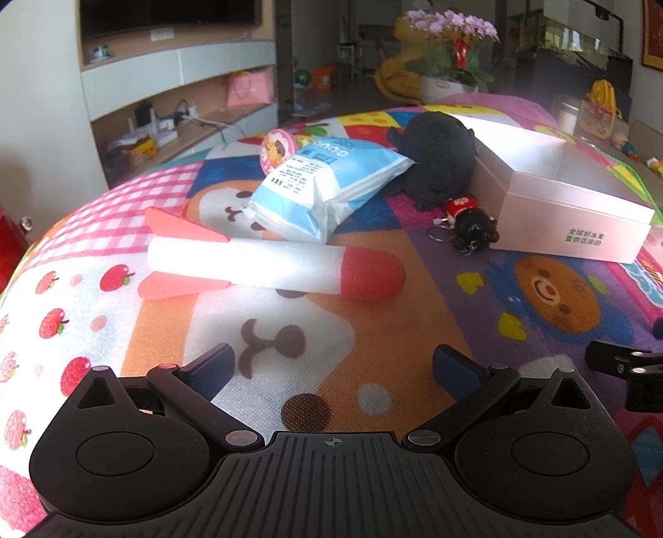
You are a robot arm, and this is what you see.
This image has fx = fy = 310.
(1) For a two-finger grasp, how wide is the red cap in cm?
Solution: around 3.7 cm
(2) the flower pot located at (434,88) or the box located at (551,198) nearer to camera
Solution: the box
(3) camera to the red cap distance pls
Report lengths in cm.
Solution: around 17.1 cm
